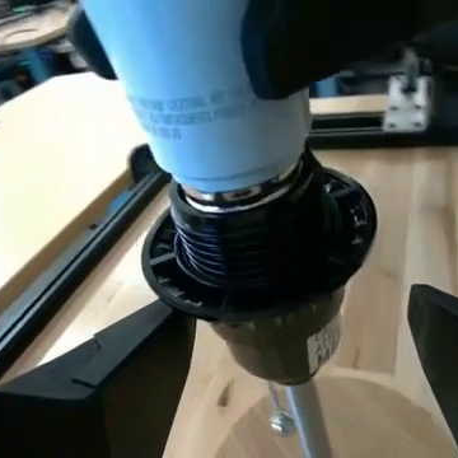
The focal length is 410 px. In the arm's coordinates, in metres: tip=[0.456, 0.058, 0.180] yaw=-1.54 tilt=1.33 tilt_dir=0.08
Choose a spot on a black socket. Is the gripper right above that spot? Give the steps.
Black socket: at (258, 260)
Spot straight below the gripper: below the image
Gap right in the image ≈ -0.007 m
Gap up in the image ≈ -0.017 m, after correcting for the viewing angle (in raw pixels, the point is above the landing spot)
Image right, in the arm's axes = (cos(yaw), sin(yaw)) = (cos(-1.54), sin(-1.54)) = (0.031, -1.000)
Image up, in the arm's axes = (-sin(yaw), cos(yaw)) = (1.000, 0.031)
Move = gap right × image right + gap up × image up = -0.007 × (0.031, -1.000) + (-0.017) × (1.000, 0.031) = (-0.017, 0.006) m
Target = tip + move = (0.456, 0.058) + (-0.017, 0.006) = (0.439, 0.064) m
Length of the move = √((-0.017)² + 0.006²) = 0.018 m
Lined up (within 0.02 m)? 0.018 < 0.02, so yes
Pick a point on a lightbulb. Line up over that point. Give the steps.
Lightbulb: at (200, 88)
Spot straight below the gripper: below the image
Gap right in the image ≈ -0.008 m
Gap up in the image ≈ -0.018 m, after correcting for the viewing angle (in raw pixels, the point is above the landing spot)
Image right, in the arm's axes = (cos(yaw), sin(yaw)) = (cos(-1.54), sin(-1.54)) = (0.031, -1.000)
Image up, in the arm's axes = (-sin(yaw), cos(yaw)) = (1.000, 0.031)
Move = gap right × image right + gap up × image up = -0.008 × (0.031, -1.000) + (-0.018) × (1.000, 0.031) = (-0.018, 0.007) m
Target = tip + move = (0.456, 0.058) + (-0.018, 0.007) = (0.438, 0.065) m
Length of the move = √((-0.018)² + 0.007²) = 0.019 m
Lined up already (within 0.02 m)? 0.019 < 0.02, so yes
